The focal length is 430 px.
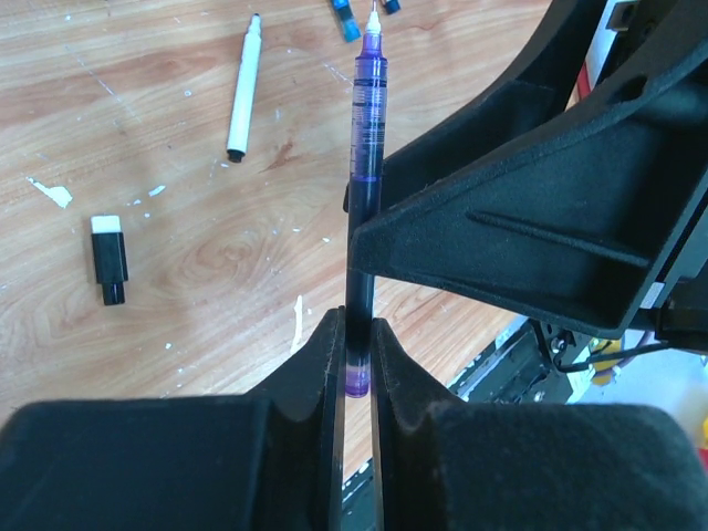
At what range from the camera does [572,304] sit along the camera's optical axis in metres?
0.127

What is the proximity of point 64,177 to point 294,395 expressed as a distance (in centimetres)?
17.9

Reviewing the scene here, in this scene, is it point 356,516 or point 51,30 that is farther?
point 356,516

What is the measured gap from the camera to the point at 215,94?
23.1 centimetres

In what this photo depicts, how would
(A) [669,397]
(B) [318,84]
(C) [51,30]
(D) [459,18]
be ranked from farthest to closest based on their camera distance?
1. (A) [669,397]
2. (D) [459,18]
3. (B) [318,84]
4. (C) [51,30]

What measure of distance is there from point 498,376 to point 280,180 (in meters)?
0.248

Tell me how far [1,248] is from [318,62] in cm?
19.4

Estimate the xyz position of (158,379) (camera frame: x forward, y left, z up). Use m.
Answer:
(0.216, 0.102, -0.056)

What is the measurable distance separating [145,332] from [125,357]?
15 mm

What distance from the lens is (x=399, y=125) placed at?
0.306 meters

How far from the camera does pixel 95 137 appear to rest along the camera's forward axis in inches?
7.87

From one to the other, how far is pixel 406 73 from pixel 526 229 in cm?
23.1

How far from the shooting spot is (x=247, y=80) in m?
0.235

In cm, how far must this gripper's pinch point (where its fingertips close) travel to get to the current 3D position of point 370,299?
1.5

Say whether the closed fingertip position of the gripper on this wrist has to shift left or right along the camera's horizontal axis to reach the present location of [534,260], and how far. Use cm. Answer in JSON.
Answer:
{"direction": "right", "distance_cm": 5.1}

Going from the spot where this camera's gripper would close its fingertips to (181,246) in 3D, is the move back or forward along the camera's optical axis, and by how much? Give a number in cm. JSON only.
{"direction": "forward", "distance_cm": 7.3}

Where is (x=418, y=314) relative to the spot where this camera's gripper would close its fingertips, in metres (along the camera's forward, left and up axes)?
(0.167, -0.043, -0.015)

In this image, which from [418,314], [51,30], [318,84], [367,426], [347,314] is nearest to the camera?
[347,314]

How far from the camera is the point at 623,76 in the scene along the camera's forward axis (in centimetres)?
10.3

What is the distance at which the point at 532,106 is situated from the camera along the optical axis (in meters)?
0.157

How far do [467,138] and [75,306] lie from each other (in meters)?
0.186

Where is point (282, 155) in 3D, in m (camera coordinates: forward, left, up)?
(0.254, 0.046, 0.067)

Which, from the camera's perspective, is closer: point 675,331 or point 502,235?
point 502,235

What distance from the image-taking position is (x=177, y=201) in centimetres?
22.1

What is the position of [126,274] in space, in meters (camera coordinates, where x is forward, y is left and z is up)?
(0.200, 0.109, -0.003)

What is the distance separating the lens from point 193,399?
3.5cm

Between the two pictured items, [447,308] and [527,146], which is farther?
[447,308]
